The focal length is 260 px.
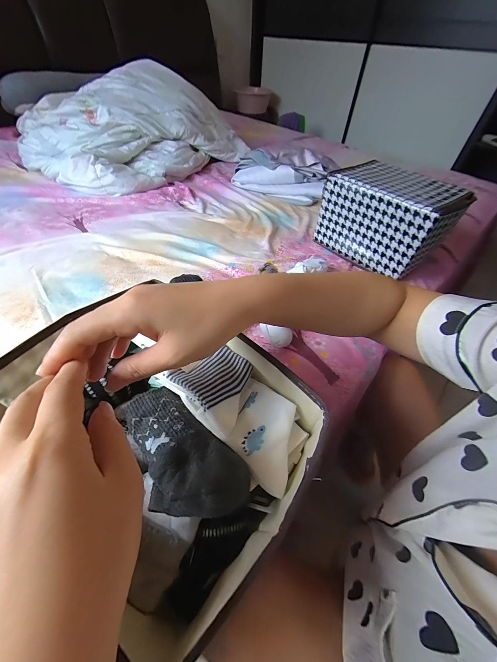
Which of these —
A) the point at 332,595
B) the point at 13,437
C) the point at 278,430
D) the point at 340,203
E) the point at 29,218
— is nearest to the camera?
the point at 13,437

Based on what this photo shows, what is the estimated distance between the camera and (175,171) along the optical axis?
958 mm

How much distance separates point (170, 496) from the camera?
0.644ft

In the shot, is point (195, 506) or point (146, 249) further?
point (146, 249)

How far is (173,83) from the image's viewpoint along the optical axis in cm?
105.1

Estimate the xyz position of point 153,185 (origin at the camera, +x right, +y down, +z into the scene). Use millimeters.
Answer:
(-334, -511, 891)

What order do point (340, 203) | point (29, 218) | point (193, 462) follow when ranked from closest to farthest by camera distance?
point (193, 462) → point (340, 203) → point (29, 218)

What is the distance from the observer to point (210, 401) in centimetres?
23.6

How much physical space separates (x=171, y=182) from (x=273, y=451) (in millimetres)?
1046

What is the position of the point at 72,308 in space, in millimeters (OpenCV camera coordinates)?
(-350, -45, 507)

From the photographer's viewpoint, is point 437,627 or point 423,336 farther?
point 423,336

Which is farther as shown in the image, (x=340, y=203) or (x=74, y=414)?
(x=340, y=203)

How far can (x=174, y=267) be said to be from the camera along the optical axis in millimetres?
599

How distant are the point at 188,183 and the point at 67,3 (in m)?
1.334

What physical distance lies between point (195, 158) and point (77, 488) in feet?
3.873

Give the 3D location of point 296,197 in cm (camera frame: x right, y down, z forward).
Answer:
(16.9, -46.7, 89.3)

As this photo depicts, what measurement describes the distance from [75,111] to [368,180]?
41.38 inches

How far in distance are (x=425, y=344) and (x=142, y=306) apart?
270mm

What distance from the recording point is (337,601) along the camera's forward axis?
1.244 feet

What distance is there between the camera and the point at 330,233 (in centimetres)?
67.7

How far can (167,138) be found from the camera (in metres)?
1.012

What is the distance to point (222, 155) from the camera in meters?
1.136

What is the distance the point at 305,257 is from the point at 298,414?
0.480 m
